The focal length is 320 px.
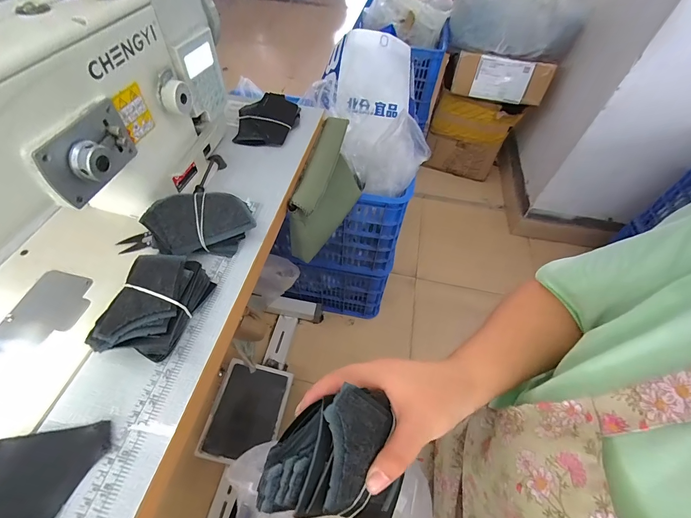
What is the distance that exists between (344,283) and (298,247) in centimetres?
45.6

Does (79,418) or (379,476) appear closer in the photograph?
(379,476)

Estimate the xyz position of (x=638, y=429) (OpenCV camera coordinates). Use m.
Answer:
(0.172, 0.100, 0.188)

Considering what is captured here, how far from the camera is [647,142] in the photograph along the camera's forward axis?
1.148 meters

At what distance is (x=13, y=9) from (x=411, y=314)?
3.938 ft

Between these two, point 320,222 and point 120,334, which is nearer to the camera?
point 120,334

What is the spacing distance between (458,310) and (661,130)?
0.917 metres

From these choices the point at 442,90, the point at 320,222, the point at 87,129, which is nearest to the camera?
the point at 87,129

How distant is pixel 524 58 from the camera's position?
134.2 centimetres

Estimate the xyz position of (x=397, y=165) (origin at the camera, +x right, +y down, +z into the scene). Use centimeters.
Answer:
(12.0, -21.5, 73.4)

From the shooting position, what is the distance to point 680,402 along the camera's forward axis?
0.174 m

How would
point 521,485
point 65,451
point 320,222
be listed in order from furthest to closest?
point 320,222 → point 65,451 → point 521,485

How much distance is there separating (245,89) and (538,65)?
121.2cm

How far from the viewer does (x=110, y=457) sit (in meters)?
0.281

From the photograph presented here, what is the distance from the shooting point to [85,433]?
0.286m

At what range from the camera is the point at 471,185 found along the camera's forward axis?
1692mm

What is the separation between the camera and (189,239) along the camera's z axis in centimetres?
38.5

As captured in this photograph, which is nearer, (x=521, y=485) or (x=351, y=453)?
(x=351, y=453)

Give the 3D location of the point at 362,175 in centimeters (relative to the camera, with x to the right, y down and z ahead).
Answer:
(3.8, -19.5, 74.2)

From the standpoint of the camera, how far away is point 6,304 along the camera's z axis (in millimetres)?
357

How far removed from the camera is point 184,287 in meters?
0.339

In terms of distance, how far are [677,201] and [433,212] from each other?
2.850ft

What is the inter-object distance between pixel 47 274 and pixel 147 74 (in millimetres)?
273
